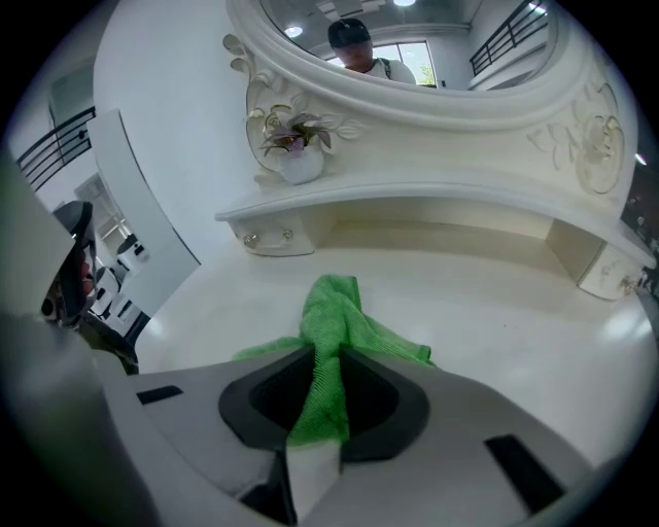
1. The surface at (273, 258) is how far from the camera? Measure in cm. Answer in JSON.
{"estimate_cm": 24.3}
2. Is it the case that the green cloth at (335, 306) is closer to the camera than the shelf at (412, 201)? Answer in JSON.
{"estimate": true}
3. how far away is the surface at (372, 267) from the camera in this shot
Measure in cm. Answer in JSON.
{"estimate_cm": 17.7}
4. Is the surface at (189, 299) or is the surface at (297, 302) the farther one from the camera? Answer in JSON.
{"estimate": "surface at (189, 299)"}
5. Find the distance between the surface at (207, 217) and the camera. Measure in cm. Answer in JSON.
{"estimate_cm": 54.0}
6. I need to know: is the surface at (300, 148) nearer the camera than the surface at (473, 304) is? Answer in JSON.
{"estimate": false}
